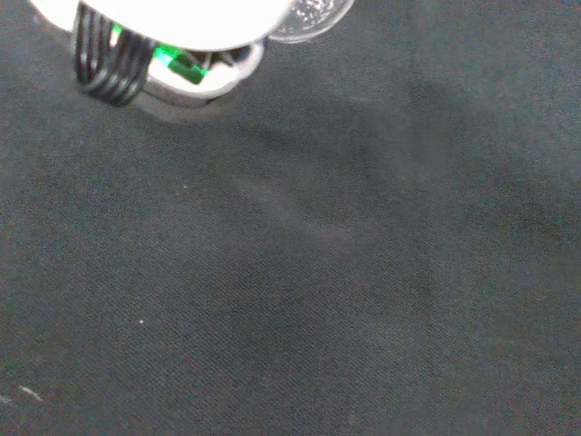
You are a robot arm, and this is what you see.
which of the spot at [471, 125] and the spot at [497, 413] does the camera see from farther away Answer: The spot at [471, 125].
which of the spot at [492, 391] and the spot at [17, 15] does the camera see from farther away Answer: The spot at [17, 15].
which of the spot at [95, 136] and the spot at [444, 52] does the camera see from farther away Answer: The spot at [444, 52].
please estimate depth for the spot at [269, 354]
Roughly is fine. Answer: Roughly 14 centimeters.
How far would I have to move to get from the spot at [444, 52] to the spot at [17, 15] in a straight line? Roughly is fine. Answer: Roughly 14 centimeters.
How far is the spot at [492, 391] away from the spot at [95, 136]? Roughly is fine. Answer: Roughly 13 centimeters.
Say how far the spot at [497, 413] is from the spot at [471, 125]. Roughly is fine. Answer: Roughly 9 centimeters.
